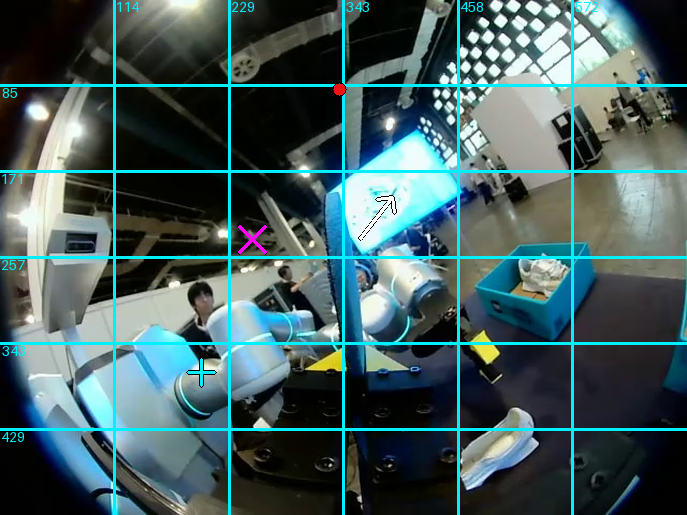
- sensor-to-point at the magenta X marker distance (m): 6.47
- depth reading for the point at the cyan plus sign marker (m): 0.35
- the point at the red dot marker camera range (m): 4.25
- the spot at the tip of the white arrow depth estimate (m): 1.79
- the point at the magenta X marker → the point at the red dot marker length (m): 4.99
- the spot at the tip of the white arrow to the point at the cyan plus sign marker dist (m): 1.75
